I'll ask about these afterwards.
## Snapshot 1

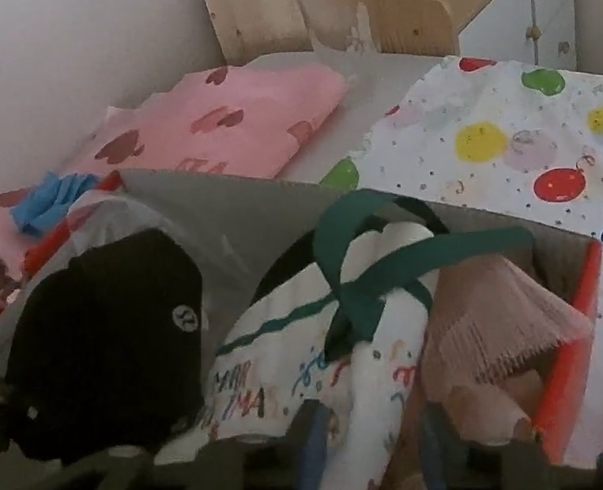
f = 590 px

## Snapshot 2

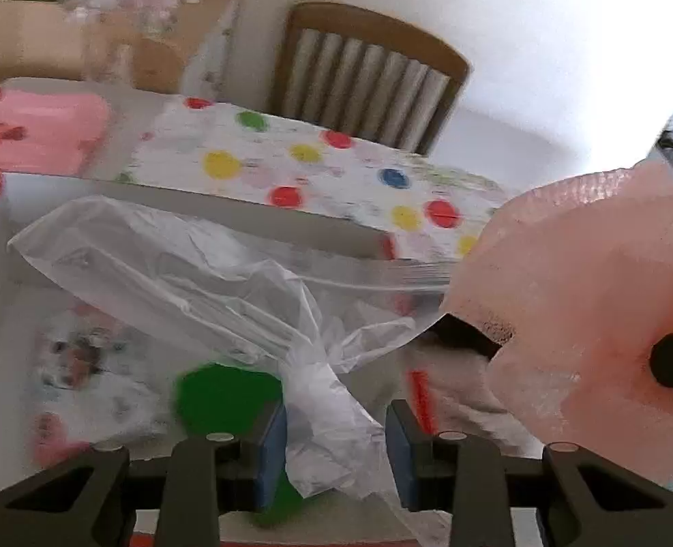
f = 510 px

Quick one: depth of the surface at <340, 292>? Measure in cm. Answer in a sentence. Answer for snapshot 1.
I'd say 18.5 cm.
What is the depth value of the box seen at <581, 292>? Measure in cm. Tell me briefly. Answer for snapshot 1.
Around 18.6 cm.
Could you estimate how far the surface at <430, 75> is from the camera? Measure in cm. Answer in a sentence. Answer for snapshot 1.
Its depth is about 53.9 cm.
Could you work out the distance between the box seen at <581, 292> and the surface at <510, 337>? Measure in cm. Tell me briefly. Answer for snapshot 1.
Close to 3.8 cm.
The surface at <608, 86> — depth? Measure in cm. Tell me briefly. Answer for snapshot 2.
About 123.5 cm.
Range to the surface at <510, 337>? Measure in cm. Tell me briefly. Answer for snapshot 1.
Maybe 17.0 cm.
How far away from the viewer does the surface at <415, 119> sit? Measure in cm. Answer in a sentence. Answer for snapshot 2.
I'd say 123.3 cm.
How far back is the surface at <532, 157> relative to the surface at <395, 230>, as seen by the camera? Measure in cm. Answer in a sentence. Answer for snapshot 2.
Depth difference is 86.8 cm.
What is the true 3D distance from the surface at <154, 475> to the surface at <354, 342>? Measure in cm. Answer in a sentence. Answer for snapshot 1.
The distance is about 9.8 cm.
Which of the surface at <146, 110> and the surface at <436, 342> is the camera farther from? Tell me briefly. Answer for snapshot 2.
Farther: the surface at <146, 110>
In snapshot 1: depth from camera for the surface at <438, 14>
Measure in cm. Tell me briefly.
Roughly 56.1 cm.
